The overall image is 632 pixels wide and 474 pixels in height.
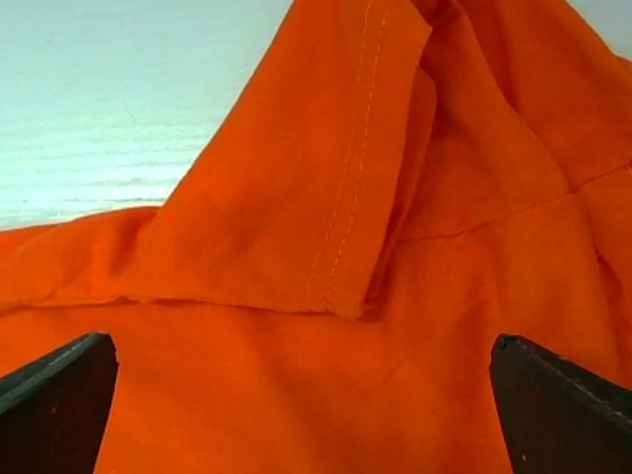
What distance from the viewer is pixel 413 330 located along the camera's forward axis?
8.03 inches

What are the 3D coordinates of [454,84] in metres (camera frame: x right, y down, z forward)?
(0.042, -0.046, 0.199)

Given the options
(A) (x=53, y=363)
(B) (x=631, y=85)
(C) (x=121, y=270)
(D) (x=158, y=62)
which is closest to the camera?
(A) (x=53, y=363)

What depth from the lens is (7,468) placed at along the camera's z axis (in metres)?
0.096

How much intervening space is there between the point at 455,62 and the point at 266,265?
3.38 inches

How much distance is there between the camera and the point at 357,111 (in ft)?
0.638

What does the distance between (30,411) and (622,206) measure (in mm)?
167

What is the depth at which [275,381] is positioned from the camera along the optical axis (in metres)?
0.212

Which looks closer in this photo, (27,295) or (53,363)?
(53,363)

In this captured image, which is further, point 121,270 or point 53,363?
point 121,270

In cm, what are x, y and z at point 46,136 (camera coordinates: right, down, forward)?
(-10.2, -3.8, 24.1)

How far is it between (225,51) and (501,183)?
107mm

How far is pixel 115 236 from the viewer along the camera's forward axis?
0.218 m

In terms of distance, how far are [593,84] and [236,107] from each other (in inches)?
4.30

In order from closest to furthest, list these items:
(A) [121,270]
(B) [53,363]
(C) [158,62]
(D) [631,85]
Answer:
(B) [53,363] < (D) [631,85] < (A) [121,270] < (C) [158,62]

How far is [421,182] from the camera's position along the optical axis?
0.205 m

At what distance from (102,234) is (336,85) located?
9.3 cm

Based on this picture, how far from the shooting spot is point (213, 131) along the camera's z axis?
0.746 feet

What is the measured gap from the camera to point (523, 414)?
12.6cm

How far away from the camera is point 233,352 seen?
0.216 metres

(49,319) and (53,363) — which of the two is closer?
(53,363)

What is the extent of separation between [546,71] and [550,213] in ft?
0.149

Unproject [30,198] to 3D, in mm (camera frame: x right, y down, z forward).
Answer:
(-108, -15, 240)
